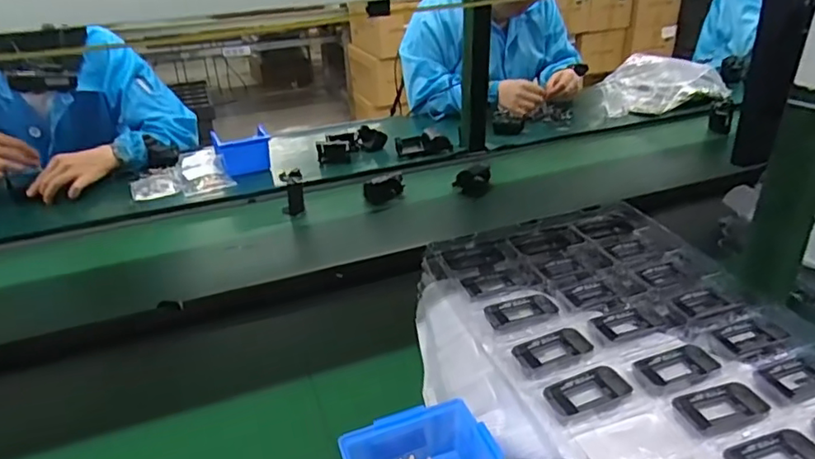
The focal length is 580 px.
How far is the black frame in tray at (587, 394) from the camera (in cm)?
51.6
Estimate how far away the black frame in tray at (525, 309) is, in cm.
62.1
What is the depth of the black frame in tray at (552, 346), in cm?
56.0
